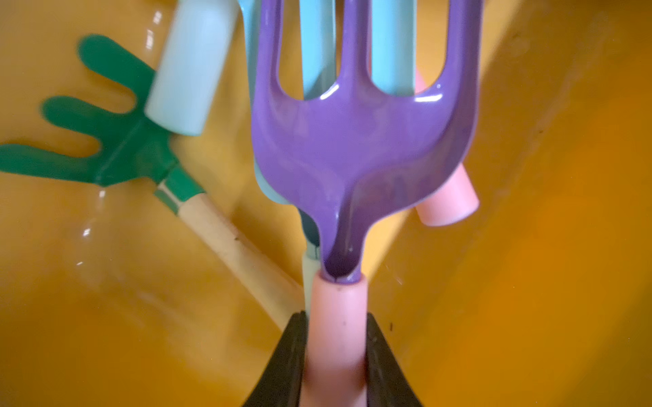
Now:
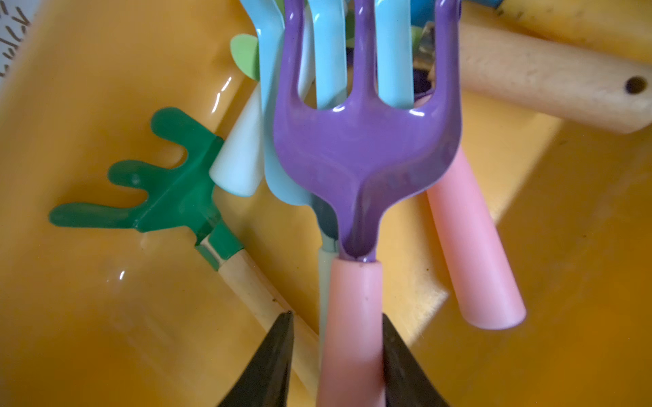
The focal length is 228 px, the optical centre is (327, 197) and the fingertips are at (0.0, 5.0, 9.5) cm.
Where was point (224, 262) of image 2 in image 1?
[183, 204]
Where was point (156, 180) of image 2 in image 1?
[104, 126]
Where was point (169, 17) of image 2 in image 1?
out of view
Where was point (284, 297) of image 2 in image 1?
[245, 235]
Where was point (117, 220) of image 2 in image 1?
[73, 172]
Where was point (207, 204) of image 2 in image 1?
[165, 151]
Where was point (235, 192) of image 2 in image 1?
[182, 132]
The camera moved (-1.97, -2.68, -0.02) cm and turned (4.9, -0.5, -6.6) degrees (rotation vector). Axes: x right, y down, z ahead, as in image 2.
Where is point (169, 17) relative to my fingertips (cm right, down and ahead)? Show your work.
Match in image 1: out of view, so can't triangulate
Estimated depth ≈ 11.6 cm
Right of the camera ≈ -8.1 cm
Down from the camera ≈ -8.6 cm
From the fingertips = (right, down, depth) - fingertips = (-8.1, -8.6, 11.6) - (0.0, 5.0, 9.5) = (-8.1, -13.6, 2.1) cm
Between the fingers? no
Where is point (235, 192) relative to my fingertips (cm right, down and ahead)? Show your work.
Match in image 1: (182, 132)
Lens distortion: small
With the camera's turn undone = (182, 132) rotated by (-4.9, 0.5, 6.6) degrees = (195, 137)
Parallax in y = 137 - 192 = -55 px
Pixels from centre = 137 - 197 = -60 px
Depth = (focal length × move down - pixels from centre × move ahead) / parallax = (228 × (-2.68) - (-60) × (-0.02)) / (-55) = (-611.04 - 1.2) / (-55) = -612.24 / (-55) = 11.1 cm
Right of the camera = (x - centre x) × depth / focal length = (235 - 327) × 11.1 / 228 = -4.5 cm
Down from the camera = (y - centre y) × depth / focal length = (192 - 197) × 11.1 / 228 = -0.2 cm
From the fingertips = (right, down, depth) - fingertips = (-4.5, -0.2, 11.1) - (0.0, 5.0, 9.5) = (-4.5, -5.2, 1.6) cm
Between the fingers? no
